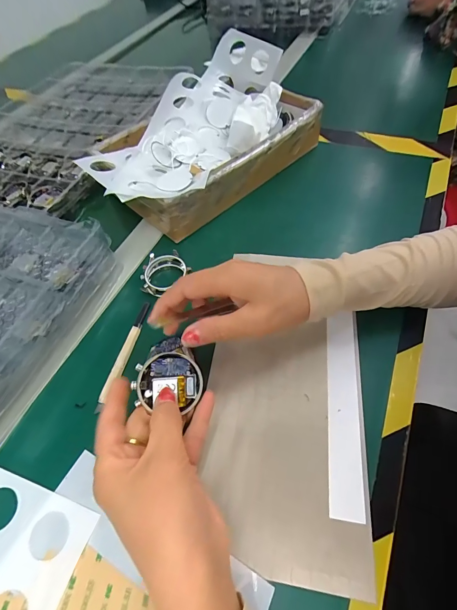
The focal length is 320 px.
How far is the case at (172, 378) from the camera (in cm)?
22.9
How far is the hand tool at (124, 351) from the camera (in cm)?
30.2
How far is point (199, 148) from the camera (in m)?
0.383
